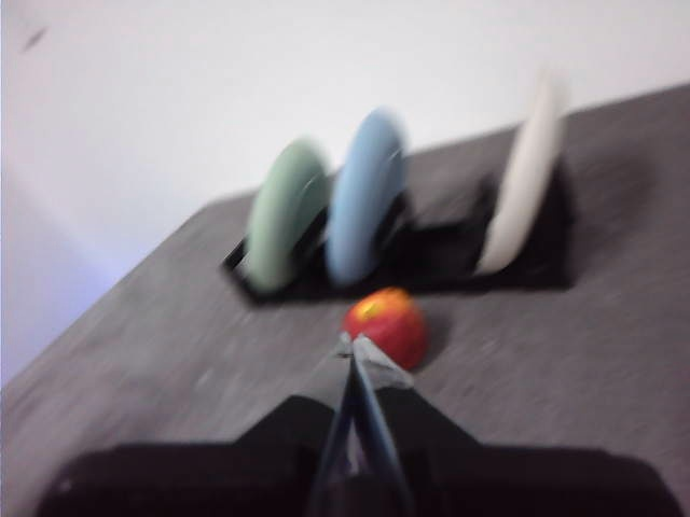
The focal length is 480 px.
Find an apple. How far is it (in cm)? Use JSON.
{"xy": [386, 325], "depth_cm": 40.9}
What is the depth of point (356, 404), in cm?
11.4
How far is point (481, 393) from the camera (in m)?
0.39
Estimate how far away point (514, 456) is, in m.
0.06
